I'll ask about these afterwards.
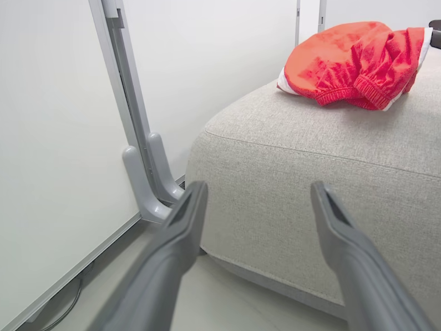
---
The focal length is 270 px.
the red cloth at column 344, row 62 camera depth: 35.2 cm.
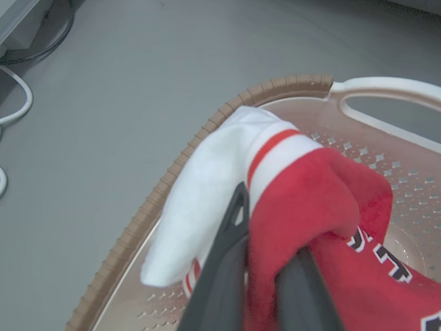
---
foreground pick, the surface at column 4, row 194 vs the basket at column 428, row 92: The basket at column 428, row 92.
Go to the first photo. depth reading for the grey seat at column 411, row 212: 25.8 cm.
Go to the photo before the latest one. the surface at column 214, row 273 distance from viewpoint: 59.3 cm.
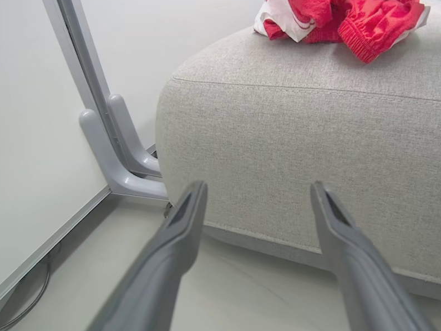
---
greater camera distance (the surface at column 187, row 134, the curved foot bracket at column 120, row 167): The curved foot bracket at column 120, row 167.
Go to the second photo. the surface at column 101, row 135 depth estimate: 37.9 cm.
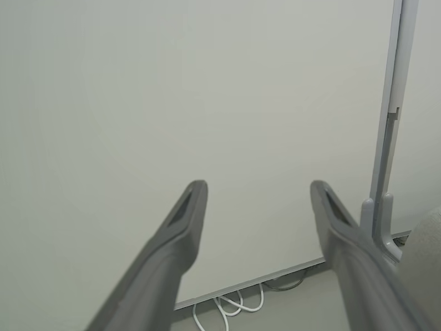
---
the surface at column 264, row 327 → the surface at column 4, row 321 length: 56.3 cm.
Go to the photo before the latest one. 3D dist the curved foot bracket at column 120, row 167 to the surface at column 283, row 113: 45.1 cm.
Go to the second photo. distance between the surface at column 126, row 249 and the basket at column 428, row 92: 17.8 cm.
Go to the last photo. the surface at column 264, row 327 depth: 67.0 cm.
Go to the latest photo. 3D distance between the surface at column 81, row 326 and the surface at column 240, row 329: 36.3 cm.
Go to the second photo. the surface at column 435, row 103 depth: 12.4 cm.
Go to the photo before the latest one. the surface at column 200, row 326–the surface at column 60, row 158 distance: 37.0 cm.
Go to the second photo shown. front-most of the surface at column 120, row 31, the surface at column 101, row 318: The surface at column 101, row 318.
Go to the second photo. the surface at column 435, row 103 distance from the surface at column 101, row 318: 21.1 cm.
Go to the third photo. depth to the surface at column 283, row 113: 28.6 cm.
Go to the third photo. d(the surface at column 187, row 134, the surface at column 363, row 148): 21.2 cm.
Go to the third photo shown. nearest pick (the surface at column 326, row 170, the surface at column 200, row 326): The surface at column 326, row 170.
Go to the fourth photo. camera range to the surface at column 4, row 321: 59.7 cm.
